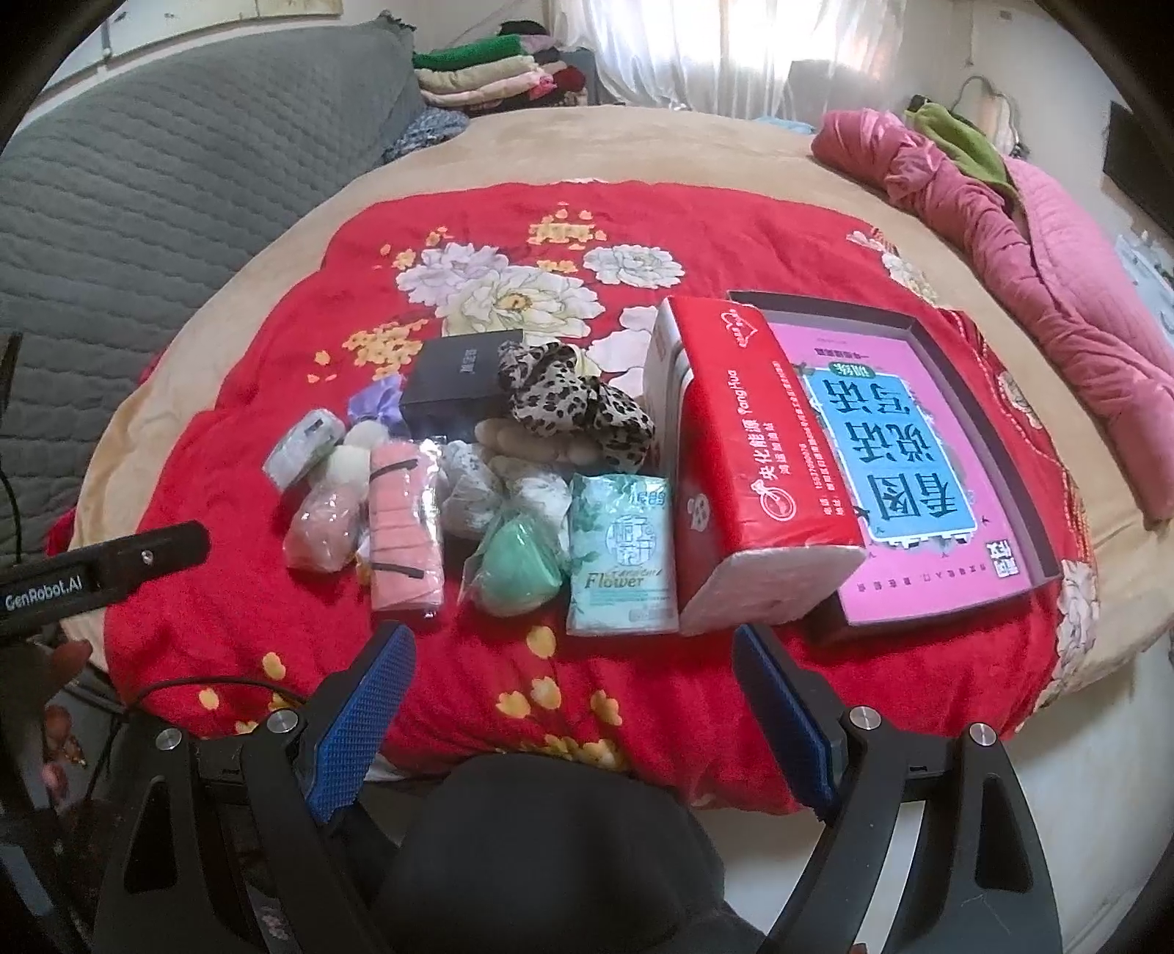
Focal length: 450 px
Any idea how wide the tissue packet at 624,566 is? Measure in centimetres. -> I'd estimate 4.8cm.
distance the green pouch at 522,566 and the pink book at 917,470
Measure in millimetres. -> About 299mm apart.
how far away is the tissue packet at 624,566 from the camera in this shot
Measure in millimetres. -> The tissue packet at 624,566 sits about 208mm away.
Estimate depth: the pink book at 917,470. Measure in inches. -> Somewhere near 10.9in.
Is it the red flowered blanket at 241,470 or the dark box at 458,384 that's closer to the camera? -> The dark box, by the look of it.
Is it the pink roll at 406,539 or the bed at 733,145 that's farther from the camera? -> The bed is farther.
